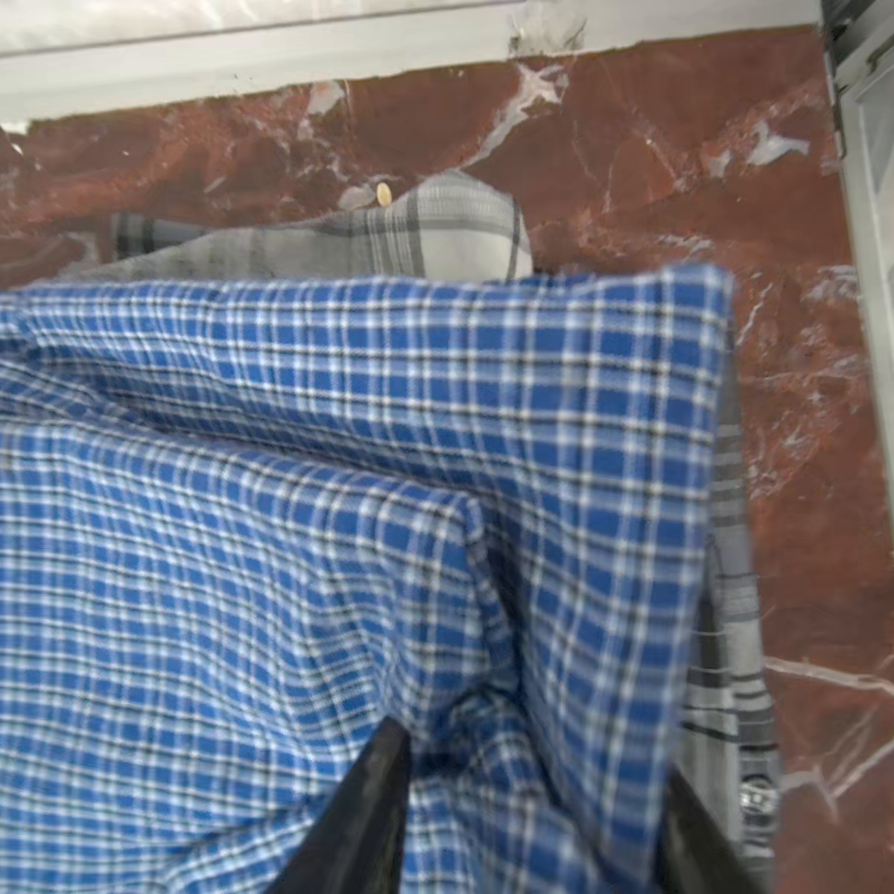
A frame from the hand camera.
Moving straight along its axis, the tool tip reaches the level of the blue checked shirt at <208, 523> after 2.4 centimeters.
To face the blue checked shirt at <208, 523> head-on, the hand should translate 6.3 centimeters to the left and 2.9 centimeters up.
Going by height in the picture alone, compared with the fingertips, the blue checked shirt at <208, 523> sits higher.
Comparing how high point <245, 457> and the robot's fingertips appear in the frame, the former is higher.
